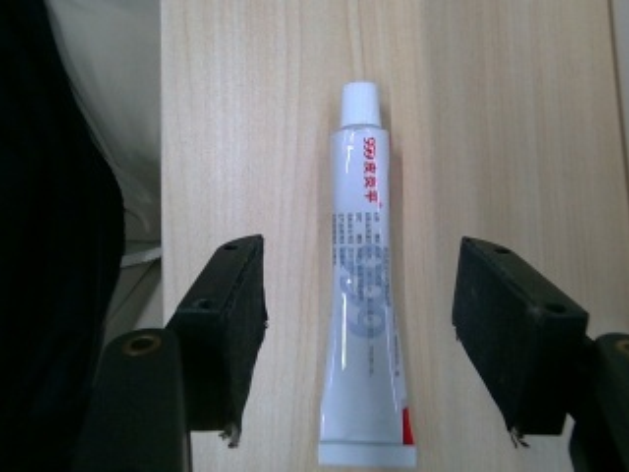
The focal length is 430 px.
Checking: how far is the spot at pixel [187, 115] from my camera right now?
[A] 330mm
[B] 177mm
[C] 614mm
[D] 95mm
[B]
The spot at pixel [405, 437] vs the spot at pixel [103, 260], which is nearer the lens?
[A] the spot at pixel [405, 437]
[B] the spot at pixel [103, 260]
[A]
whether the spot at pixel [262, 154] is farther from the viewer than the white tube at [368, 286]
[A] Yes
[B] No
[A]
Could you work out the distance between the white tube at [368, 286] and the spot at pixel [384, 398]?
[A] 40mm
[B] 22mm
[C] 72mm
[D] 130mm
[A]
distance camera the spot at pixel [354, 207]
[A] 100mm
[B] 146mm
[B]
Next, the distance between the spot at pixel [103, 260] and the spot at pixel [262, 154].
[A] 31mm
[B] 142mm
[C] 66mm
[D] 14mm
[B]
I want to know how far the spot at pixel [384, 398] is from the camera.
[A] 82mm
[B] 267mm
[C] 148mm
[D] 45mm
[C]
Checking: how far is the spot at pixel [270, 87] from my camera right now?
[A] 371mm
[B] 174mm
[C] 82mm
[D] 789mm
[B]
